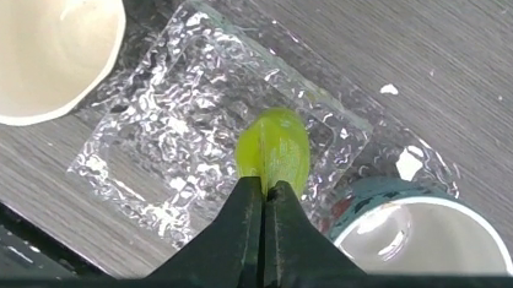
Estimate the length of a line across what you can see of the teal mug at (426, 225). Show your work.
Actual size ~ 6.4 cm
Opposite edges: (333, 224), (490, 226)
Apparent size = sqrt((490 - 333)**2 + (226 - 224)**2) = 157 px
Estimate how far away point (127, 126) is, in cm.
23.1
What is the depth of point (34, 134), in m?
0.32
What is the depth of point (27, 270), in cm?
32.4
